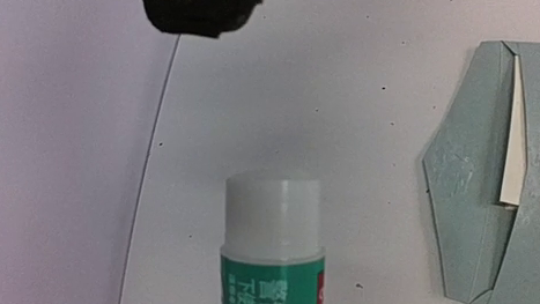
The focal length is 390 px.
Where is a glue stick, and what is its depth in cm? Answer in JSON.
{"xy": [273, 257], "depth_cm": 6.3}
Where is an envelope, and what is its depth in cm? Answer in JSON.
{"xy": [534, 258], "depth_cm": 24.8}
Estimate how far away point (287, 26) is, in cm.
44.9
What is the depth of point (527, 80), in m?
0.278
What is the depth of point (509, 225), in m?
0.267
